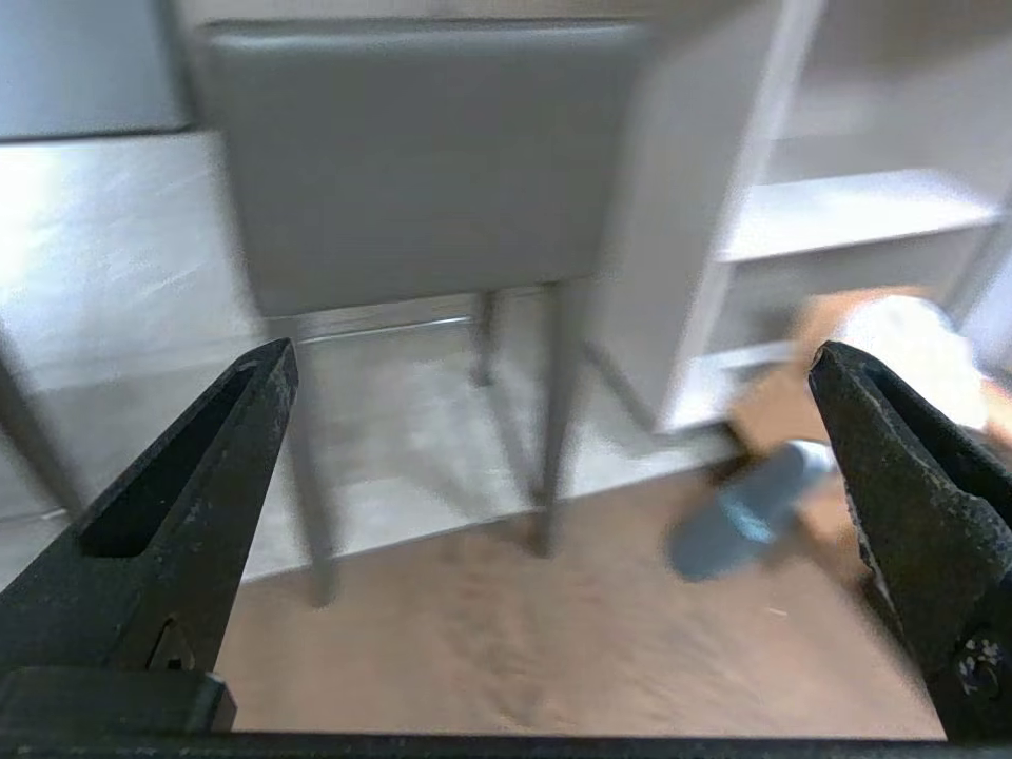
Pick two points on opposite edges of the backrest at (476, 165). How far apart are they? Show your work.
Actual size ≈ 34.4 cm
Edges: (228, 169), (616, 164)
Size in pixels = √((616 − 228)² + (169 − 164)²) = 388 px
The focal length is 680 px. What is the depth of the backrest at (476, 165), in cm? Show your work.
Distance from the camera = focal length × actual size ÷ size in pixels = 680 × 34.4 ÷ 388 = 60.3 cm
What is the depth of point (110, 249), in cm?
161.4
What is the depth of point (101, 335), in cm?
138.7
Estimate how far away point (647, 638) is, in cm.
99.2
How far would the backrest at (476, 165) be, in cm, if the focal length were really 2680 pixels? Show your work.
Distance from the camera = focal length × actual size ÷ size in pixels = 2680 × 34.4 ÷ 388 = 237.6 cm
